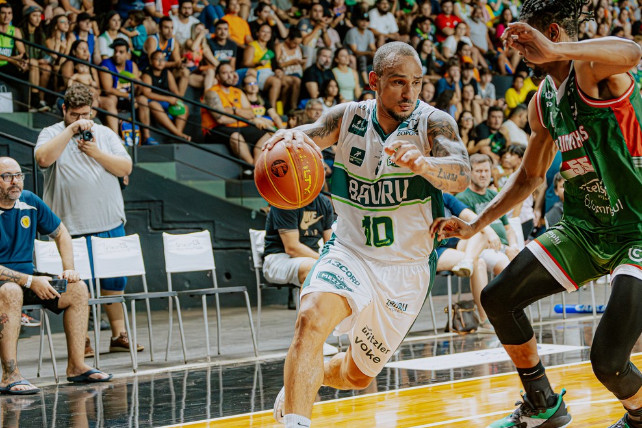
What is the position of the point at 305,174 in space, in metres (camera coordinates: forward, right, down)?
(3.82, -0.07, -0.17)

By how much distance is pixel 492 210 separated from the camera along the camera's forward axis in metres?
4.00

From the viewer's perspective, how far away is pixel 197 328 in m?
9.23

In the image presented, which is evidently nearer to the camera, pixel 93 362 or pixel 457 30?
pixel 93 362

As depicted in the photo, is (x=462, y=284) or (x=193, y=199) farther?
(x=462, y=284)

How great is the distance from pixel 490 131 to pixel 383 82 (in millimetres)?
9189

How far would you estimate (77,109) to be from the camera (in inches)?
285

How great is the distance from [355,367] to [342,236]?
0.60 meters

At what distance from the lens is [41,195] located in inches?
346

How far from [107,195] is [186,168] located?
3077 mm

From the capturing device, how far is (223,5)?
12.1 meters

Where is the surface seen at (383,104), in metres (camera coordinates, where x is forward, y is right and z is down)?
(4.01, 0.28, -0.50)

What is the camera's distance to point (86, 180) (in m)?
7.57

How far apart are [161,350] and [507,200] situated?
4627mm

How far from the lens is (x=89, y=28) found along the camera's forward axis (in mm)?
10369

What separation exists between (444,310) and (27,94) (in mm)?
5218

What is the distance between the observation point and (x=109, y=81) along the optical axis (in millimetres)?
10130

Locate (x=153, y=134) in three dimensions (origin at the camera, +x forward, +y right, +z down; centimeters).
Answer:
(1079, -202, -96)

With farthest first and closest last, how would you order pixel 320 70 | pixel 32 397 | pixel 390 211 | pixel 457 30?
pixel 457 30 → pixel 320 70 → pixel 32 397 → pixel 390 211

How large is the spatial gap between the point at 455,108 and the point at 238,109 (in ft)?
11.6

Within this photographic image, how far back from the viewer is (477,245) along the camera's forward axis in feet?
26.9

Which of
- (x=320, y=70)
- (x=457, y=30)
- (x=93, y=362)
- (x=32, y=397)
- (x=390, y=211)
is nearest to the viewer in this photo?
(x=390, y=211)

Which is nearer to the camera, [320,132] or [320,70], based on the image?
[320,132]
